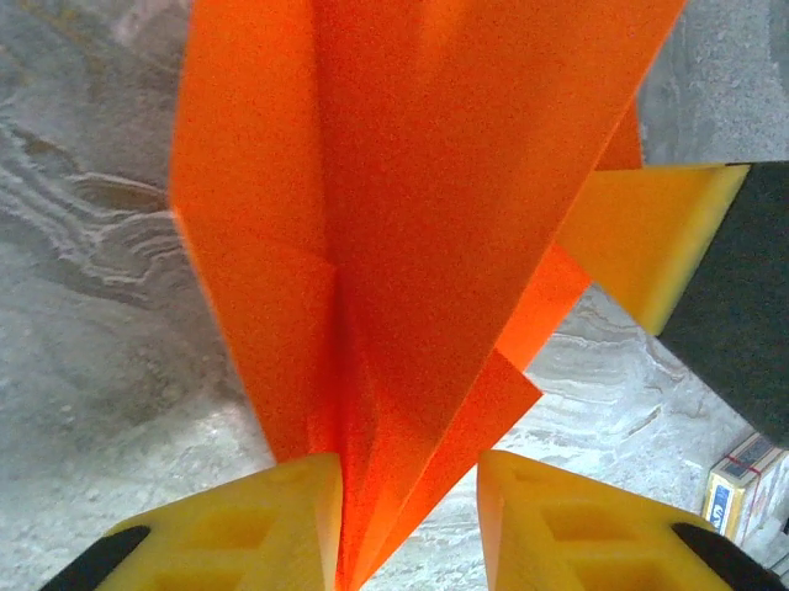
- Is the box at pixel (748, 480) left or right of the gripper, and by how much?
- 197 millimetres right
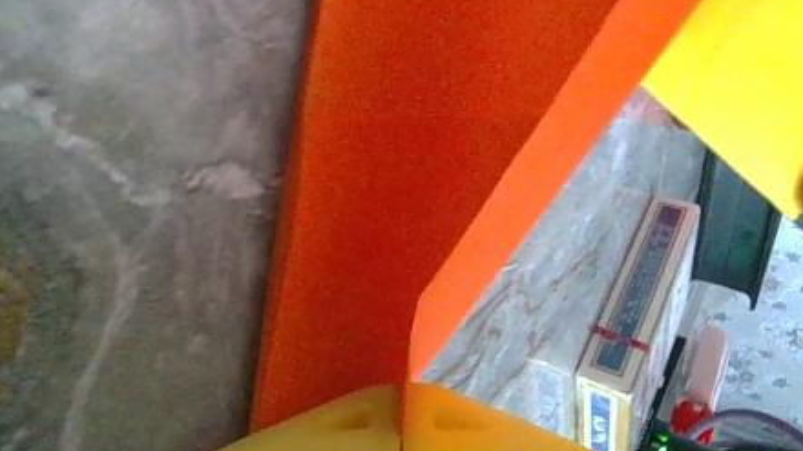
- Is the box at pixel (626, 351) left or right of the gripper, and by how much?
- 77 millimetres right
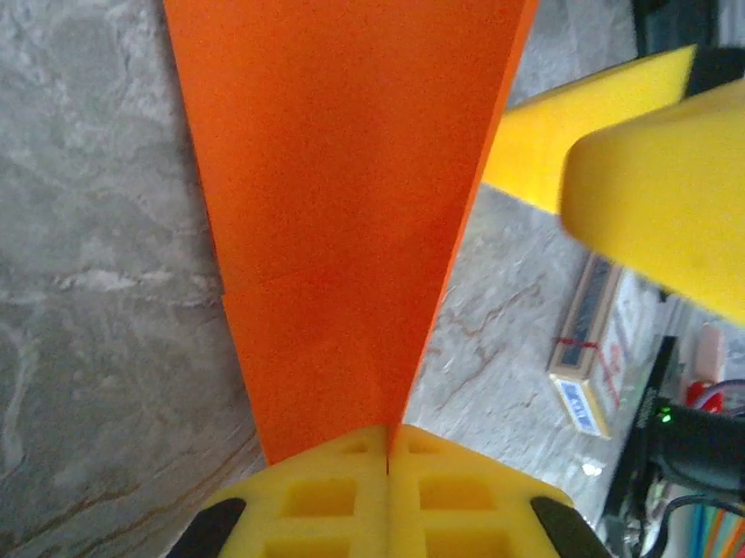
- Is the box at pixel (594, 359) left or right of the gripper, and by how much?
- 97 millimetres right
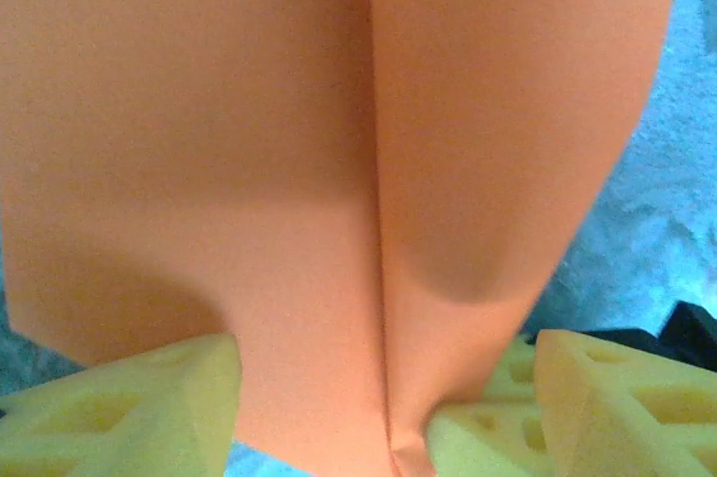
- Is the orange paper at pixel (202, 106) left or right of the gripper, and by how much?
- 29 millimetres left
